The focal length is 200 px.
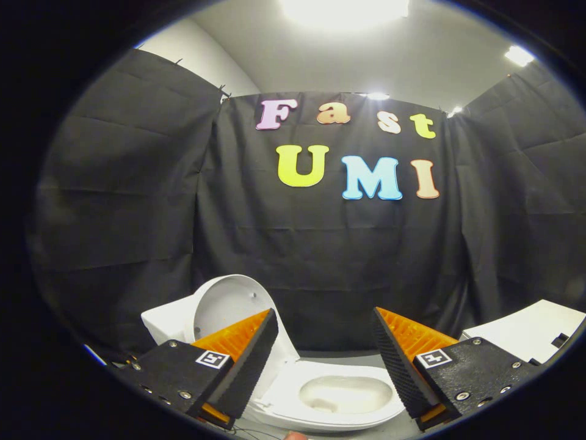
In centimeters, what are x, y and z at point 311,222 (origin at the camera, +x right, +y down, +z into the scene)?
(9.7, 1.3, 108.4)

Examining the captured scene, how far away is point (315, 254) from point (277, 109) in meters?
1.248

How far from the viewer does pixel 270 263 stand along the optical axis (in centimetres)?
108.8

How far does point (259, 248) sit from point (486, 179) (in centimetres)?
137.9

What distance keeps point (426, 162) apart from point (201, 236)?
1.491 m

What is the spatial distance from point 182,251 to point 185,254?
0.026 meters

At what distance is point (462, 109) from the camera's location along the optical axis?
863mm

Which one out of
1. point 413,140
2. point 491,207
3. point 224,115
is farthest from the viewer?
point 224,115

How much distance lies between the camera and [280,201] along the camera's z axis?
1.141m

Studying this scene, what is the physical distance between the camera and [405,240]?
96.2cm

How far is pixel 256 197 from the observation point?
1.161m

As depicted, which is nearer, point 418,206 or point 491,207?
point 491,207

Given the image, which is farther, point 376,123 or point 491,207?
point 376,123

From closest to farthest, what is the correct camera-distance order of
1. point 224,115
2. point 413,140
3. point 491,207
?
point 491,207 < point 413,140 < point 224,115

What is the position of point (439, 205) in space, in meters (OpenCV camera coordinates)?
(0.853, -0.110, 0.952)

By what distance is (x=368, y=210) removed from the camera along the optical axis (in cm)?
103.1

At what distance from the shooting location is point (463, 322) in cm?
63.4

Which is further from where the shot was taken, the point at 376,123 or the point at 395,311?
the point at 376,123

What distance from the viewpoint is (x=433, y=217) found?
948 millimetres

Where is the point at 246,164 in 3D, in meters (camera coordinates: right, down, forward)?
(-0.305, -0.400, 1.200)

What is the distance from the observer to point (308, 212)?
3.604ft

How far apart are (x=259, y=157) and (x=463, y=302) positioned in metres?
1.547

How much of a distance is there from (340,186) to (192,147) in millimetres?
1004
